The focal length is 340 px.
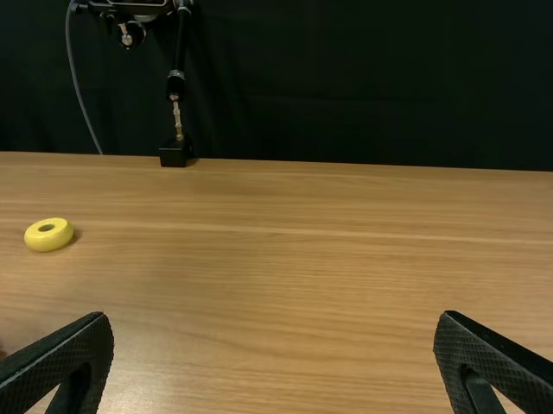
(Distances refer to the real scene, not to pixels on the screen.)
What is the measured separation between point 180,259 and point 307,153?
0.411 m

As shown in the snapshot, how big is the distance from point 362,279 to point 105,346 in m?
0.290

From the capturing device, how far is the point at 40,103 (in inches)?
27.78

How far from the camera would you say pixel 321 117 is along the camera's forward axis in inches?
26.15

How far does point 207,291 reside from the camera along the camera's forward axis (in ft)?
1.080

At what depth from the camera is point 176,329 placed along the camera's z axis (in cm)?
28.8

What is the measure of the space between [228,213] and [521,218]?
0.400 metres

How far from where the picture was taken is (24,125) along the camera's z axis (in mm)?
734

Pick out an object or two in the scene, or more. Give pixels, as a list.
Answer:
- yellow ring (48, 235)

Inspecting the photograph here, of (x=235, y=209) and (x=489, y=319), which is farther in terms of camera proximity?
(x=235, y=209)

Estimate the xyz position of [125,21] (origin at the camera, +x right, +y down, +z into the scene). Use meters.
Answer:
(-0.210, -0.270, 0.479)

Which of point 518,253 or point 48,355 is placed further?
point 518,253

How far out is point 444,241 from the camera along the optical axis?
15.85 inches

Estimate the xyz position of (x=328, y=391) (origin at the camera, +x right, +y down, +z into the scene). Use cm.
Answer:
(4.2, 13.2, 24.1)

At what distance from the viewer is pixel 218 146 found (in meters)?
0.717

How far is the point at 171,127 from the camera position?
27.68 inches

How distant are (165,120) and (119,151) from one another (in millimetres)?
137
